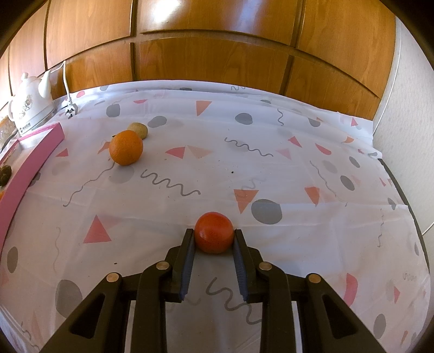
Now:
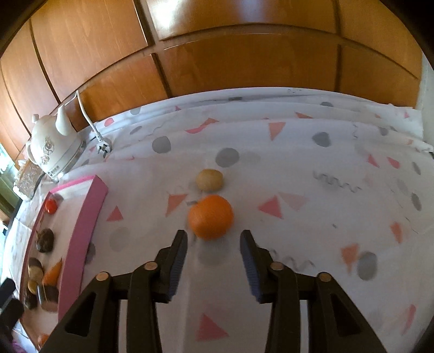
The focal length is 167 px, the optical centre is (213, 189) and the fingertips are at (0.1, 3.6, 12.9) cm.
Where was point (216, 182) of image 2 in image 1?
[139, 131]
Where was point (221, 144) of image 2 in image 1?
[156, 113]
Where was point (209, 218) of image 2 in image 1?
[120, 141]
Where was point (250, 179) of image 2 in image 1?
[168, 135]
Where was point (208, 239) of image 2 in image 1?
[120, 165]
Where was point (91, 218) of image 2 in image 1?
[43, 155]
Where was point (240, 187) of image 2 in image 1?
[158, 139]
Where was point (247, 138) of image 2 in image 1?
[177, 111]
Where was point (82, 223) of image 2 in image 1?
[34, 156]
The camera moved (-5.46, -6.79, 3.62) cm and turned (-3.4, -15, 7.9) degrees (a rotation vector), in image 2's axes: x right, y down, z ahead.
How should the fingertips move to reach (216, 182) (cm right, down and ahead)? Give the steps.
Same point in image 1: (139, 131)
Lens distortion: too large to triangulate
Estimated depth ≈ 16.8 cm
Right of the camera = (x - centre x) * depth / focal length = (216 - 213) * 16.8 / 167 = 0.3 cm
Down from the camera = (y - centre y) * depth / focal length = (182 - 189) * 16.8 / 167 = -0.7 cm
Offset = (right, down, depth) - fingertips = (0.3, -0.7, 16.8) - (0.1, 3.6, 12.9) = (0.2, -4.3, 3.9) cm
Between the fingers? no
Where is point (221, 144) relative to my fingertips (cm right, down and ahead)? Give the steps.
Same point in image 1: (156, 113)
Lens distortion: too large to triangulate
Estimated depth ≈ 21.3 cm
Right of the camera ≈ 1.1 cm
Down from the camera ≈ -5.9 cm
Offset = (right, down, depth) - fingertips = (1.1, -5.9, 21.3) - (0.1, 3.6, 12.9) = (1.0, -9.5, 8.4) cm
Between the fingers? no
